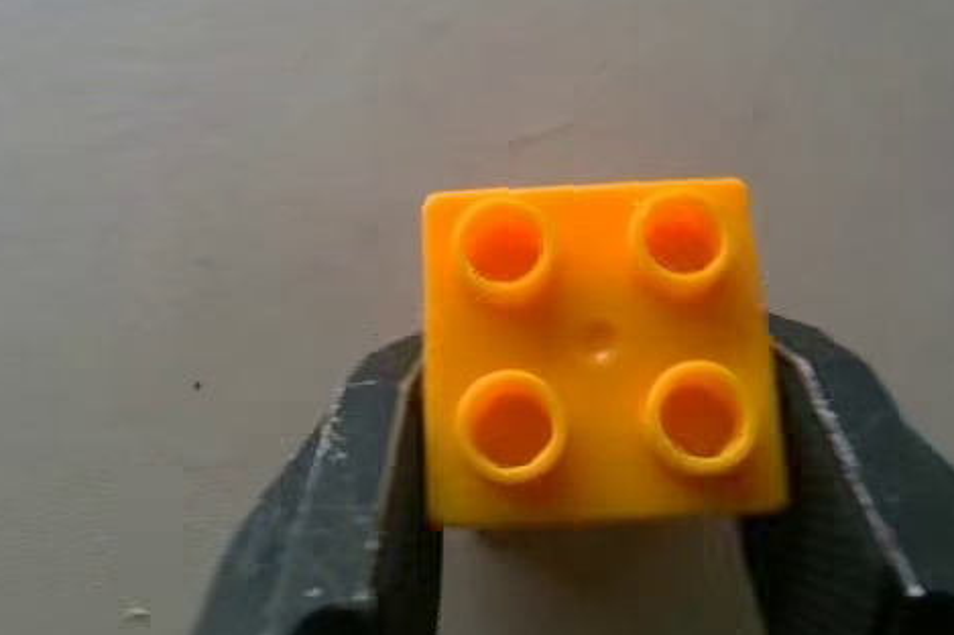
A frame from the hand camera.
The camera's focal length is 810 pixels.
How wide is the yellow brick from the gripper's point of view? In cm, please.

3.4 cm

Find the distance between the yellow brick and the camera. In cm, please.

7.9 cm

